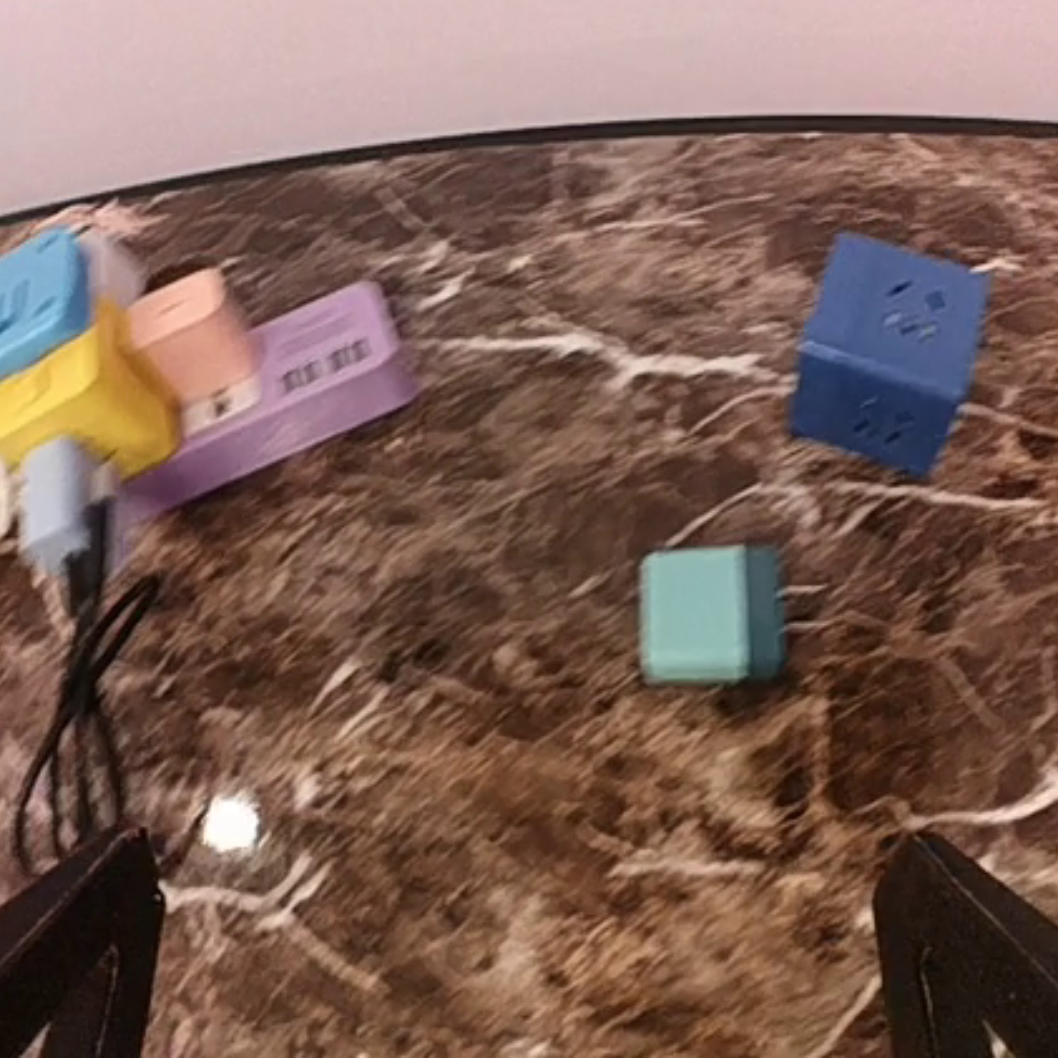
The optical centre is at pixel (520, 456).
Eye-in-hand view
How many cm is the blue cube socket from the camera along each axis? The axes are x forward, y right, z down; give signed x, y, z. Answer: 26.6, 12.4, -3.5
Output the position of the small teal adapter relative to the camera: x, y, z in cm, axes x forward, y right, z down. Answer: 27.0, 6.1, 5.0
